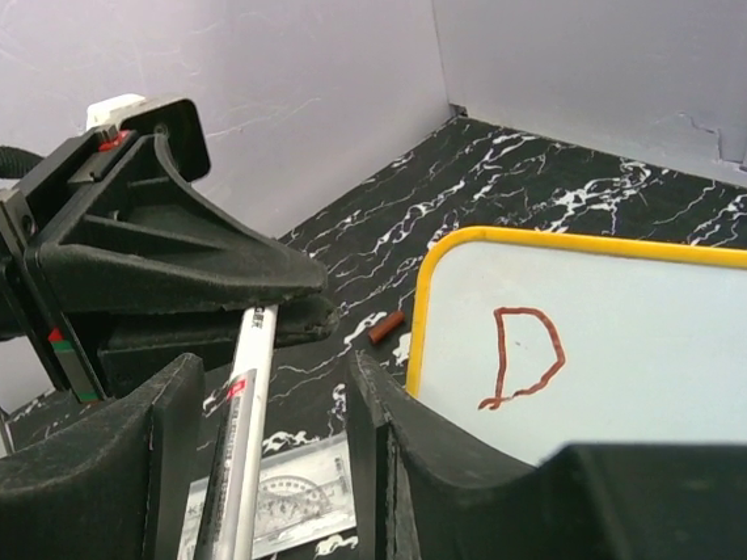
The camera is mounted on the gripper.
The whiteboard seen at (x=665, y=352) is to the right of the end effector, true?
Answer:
Yes
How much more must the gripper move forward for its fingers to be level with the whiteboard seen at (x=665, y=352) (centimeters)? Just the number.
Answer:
2.6
